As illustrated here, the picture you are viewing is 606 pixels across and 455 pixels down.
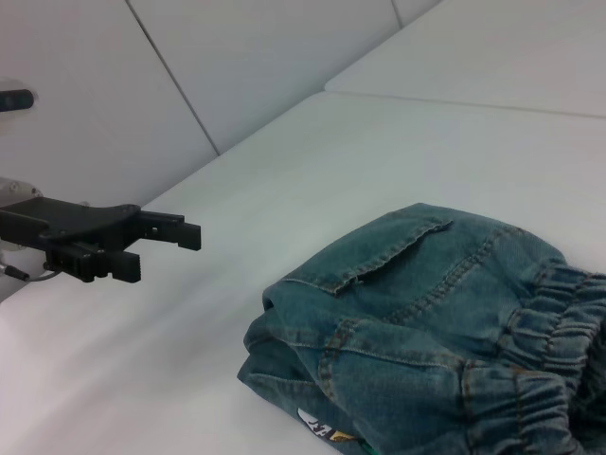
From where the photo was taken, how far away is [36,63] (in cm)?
74.3

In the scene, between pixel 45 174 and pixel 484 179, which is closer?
pixel 484 179

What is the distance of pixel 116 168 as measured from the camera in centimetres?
83.0

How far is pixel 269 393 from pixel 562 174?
0.291 meters

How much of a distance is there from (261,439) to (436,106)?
1.464 ft

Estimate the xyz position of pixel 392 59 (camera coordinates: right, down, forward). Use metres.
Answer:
(0.126, -0.258, 0.876)

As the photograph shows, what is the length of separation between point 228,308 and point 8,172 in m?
0.420

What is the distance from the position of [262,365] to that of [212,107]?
0.560 meters

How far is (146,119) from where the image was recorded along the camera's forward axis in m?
0.827

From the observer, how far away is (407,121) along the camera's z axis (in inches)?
26.73

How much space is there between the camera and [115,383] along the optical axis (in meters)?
0.509

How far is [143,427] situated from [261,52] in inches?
23.73

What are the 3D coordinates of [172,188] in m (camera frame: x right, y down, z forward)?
(-0.205, -0.061, 0.861)

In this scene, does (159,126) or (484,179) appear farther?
(159,126)

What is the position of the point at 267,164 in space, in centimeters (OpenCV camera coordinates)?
(-5.6, -8.7, 77.2)

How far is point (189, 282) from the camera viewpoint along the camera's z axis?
60.4cm

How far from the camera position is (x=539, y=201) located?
45.6 cm

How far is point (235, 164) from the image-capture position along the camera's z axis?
0.826m

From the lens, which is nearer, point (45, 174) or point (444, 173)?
point (444, 173)

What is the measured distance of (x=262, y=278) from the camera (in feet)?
1.779

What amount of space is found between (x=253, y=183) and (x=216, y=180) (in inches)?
3.62
